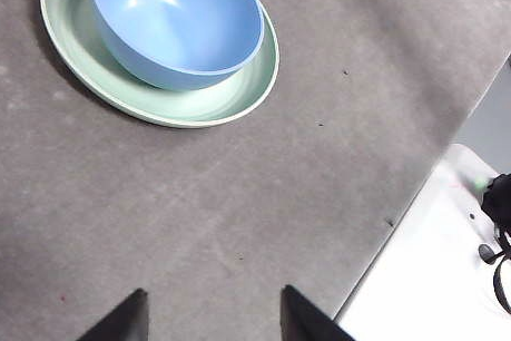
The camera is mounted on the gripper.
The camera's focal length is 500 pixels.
For the shortest reach from an image edge to the bowl at pixel <176, 7>, should the arm enter from the right or left edge? Left.
If the plate at pixel <154, 103> were knocked straight sideways toward the farther of the photo's left and right edges, which edge would it head for, left or right? Right.
